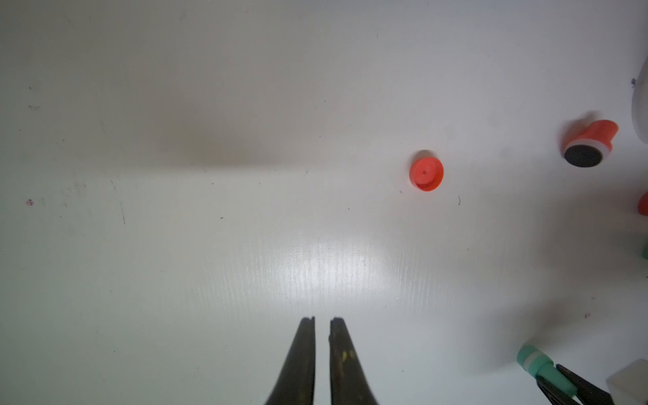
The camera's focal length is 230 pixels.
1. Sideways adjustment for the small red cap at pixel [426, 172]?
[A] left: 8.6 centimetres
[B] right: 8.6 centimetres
[B] right: 8.6 centimetres
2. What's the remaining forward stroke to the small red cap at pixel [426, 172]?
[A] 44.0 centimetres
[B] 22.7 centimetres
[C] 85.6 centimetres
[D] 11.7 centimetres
[D] 11.7 centimetres
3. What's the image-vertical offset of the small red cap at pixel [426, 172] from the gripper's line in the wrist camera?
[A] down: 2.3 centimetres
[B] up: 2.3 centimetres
[B] up: 2.3 centimetres
